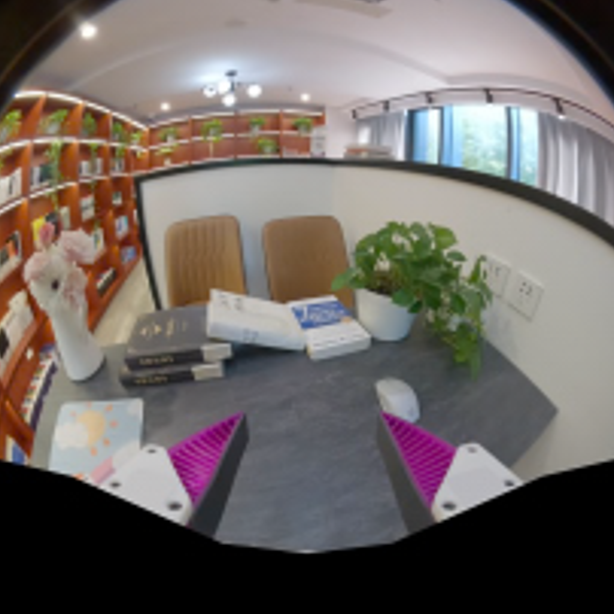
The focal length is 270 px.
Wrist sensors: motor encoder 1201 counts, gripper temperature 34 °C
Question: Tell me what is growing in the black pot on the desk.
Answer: The pot is white, not black, and a leafy green plant is growing in it.

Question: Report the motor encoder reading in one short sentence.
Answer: The motor encoder reads 1201 counts.

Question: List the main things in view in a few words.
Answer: Books, potted plant, mouse, giraffe figure, chairs, bookshelves, windows

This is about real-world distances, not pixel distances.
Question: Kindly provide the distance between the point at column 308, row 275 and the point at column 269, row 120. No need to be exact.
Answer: 159 inches

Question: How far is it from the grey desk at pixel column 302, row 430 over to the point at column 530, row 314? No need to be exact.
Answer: 23 inches

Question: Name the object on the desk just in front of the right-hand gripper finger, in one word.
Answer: Mouse

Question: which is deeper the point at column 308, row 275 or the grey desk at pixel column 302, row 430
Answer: the point at column 308, row 275

